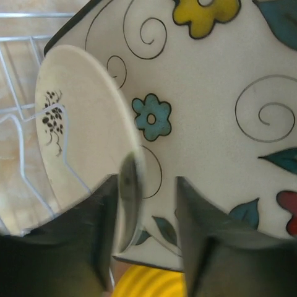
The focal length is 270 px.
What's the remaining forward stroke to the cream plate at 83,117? 0.055 m in the pointing direction.
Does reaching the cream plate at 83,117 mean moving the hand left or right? I'd say left.
